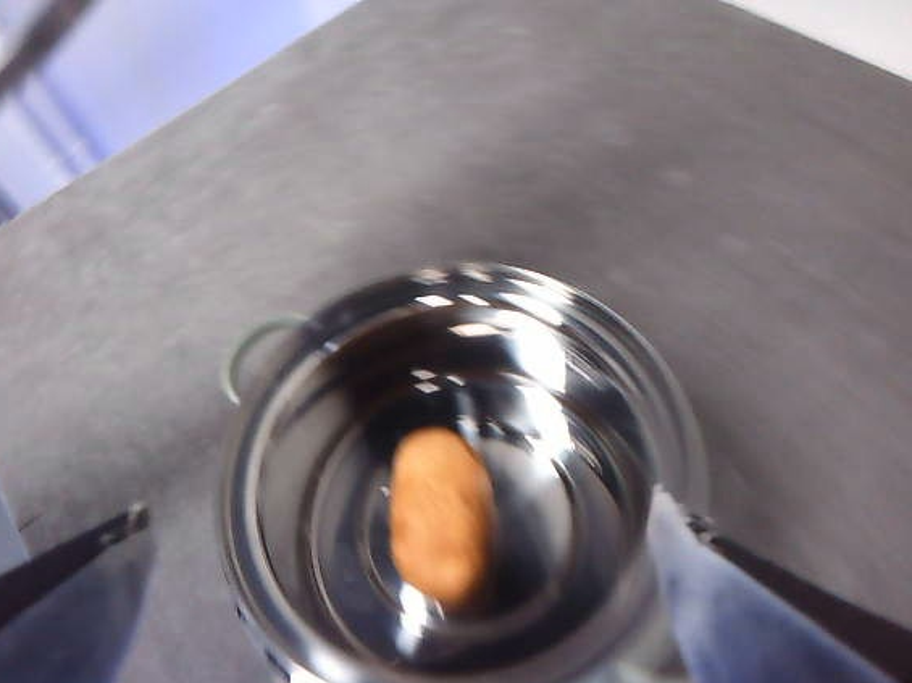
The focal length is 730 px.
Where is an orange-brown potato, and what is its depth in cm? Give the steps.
Pixel: (439, 515)
Edges: (441, 428), (441, 603)
Size in the image = 603 - 428 = 175 px
Actual size ≈ 9.3 cm
Distance from the camera = focal length * actual size / size in the image = 730 * 9.3 / 175 = 38.8 cm
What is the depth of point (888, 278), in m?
0.517
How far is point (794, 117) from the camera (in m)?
0.608
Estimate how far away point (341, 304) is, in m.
0.415
